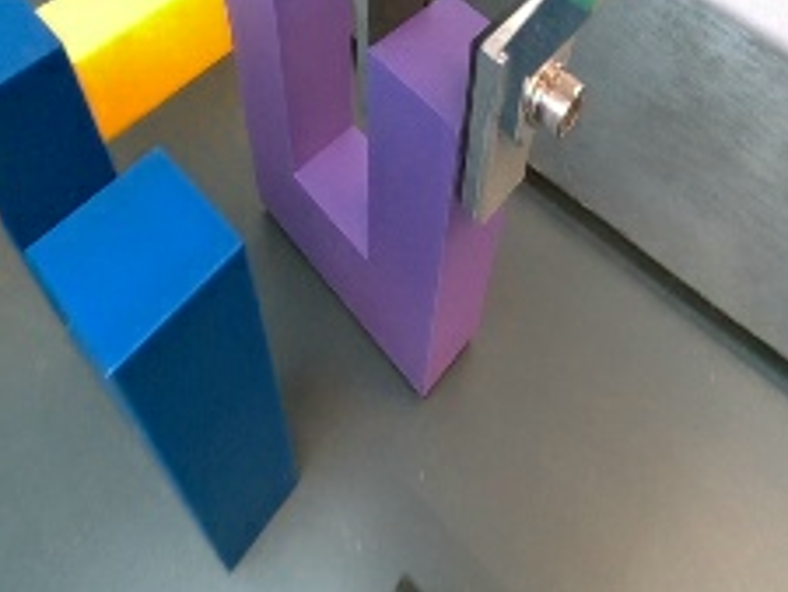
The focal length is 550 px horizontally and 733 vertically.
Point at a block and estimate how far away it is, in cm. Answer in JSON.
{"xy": [148, 278], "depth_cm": 10.3}
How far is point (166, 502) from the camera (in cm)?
18.2
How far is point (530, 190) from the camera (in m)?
0.256
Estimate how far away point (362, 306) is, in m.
0.216
